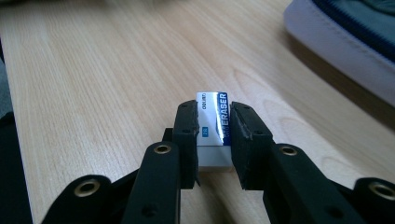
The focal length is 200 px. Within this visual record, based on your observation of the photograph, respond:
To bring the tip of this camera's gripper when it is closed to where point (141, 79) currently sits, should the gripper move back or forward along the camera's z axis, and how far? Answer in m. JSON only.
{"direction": "forward", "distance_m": 0.030}

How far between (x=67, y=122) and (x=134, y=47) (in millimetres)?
74

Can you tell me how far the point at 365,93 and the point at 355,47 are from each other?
0.151 feet

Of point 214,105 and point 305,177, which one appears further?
point 214,105

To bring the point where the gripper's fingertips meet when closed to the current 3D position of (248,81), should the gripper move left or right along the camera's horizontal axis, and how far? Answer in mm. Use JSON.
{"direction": "right", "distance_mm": 26}

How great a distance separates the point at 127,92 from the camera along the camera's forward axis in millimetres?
136

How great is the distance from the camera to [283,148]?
0.069 meters

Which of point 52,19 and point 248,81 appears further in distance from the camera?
point 52,19

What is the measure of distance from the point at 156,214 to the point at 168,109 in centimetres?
8.5

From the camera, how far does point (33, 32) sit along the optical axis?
17.6cm

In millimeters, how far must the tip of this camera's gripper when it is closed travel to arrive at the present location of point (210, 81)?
37

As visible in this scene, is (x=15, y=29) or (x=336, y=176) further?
(x=15, y=29)

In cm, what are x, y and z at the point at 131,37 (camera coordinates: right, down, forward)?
(-5.4, -6.1, 16.6)

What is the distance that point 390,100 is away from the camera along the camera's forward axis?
101 millimetres

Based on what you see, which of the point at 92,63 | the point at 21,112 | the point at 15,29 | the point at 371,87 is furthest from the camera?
the point at 15,29

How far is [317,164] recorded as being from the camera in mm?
106

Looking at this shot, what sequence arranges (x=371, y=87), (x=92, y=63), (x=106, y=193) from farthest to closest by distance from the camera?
(x=92, y=63)
(x=371, y=87)
(x=106, y=193)

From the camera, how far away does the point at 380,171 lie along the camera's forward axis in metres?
0.103

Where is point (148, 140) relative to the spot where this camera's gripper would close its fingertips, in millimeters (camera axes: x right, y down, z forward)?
(-37, 10, 5)

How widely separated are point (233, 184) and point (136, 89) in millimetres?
86

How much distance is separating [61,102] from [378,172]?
0.620 ft

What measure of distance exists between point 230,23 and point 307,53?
0.067 meters

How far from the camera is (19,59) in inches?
6.20

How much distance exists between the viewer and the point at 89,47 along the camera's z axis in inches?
6.37

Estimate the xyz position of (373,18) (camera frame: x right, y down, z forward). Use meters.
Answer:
(0.135, -0.071, 0.154)

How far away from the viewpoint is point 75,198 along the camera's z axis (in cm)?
5.4

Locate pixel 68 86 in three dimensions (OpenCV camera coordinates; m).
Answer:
(-0.090, -0.018, 0.141)
